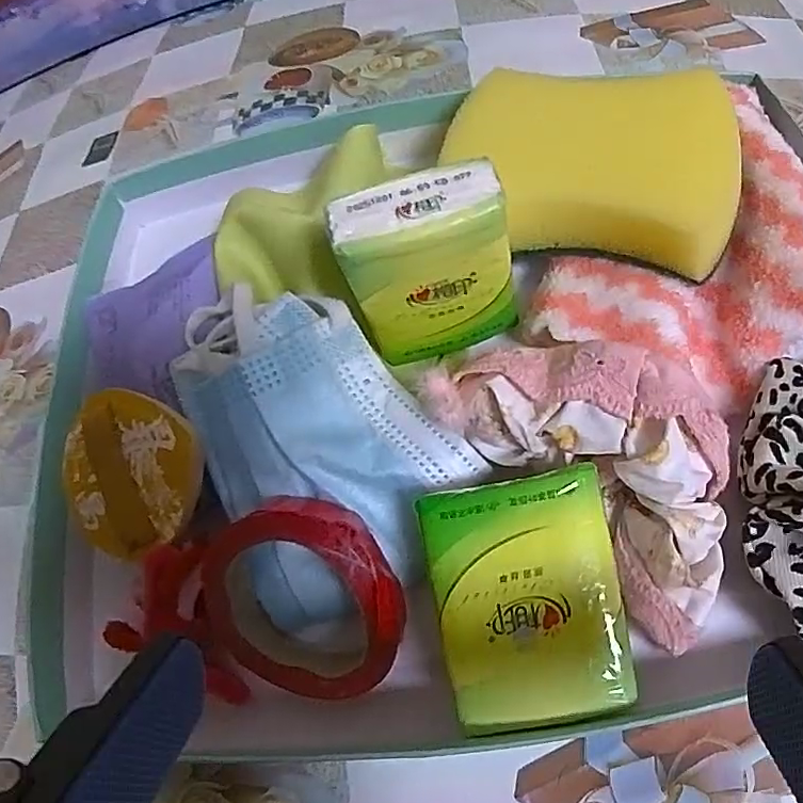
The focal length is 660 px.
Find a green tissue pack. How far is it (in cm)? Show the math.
Pixel: (520, 558)
Edge pixels: (439, 619), (618, 584)
Size in the image = √((618 - 439)² + (619 - 584)²) = 182 px
Real size ≈ 4.5 cm
Depth = focal length × real size / size in the image = 660 × 4.5 / 182 = 16.3 cm
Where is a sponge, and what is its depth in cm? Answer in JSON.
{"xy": [632, 163], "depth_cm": 18.2}
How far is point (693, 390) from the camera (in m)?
0.16
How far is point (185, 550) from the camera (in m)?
0.18
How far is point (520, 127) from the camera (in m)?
0.20
